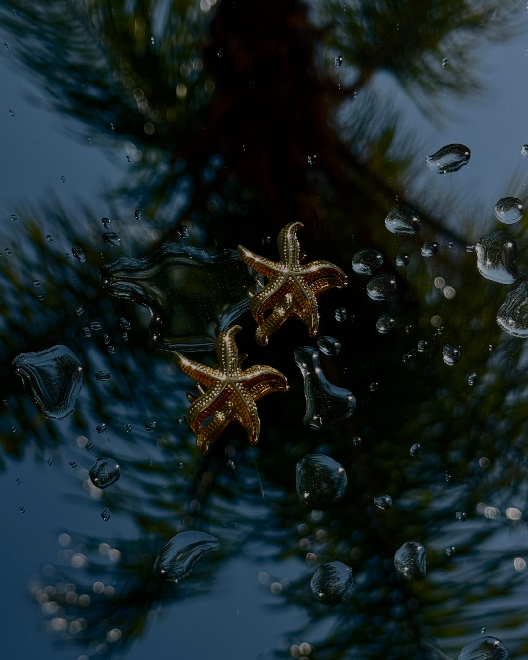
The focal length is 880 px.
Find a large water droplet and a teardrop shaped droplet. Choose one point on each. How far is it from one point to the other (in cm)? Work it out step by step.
Large water droplet: pixel (186, 298), depth: about 16.3 cm
Teardrop shaped droplet: pixel (321, 392), depth: about 16.0 cm
Difference in the image plane: about 3.0 cm
Depth difference = 16.3 - 16.0 = 0.3 cm
Total distance = sqrt(difference in the image plane^2 + depth difference^2) = sqrt(3.0^2 + 0.3^2) = 3.0 cm
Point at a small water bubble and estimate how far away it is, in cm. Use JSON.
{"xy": [449, 158], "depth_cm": 16.2}
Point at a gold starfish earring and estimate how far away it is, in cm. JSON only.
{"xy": [227, 391], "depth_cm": 15.5}
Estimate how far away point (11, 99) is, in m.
0.17
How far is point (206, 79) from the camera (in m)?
0.17
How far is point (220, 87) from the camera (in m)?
0.17
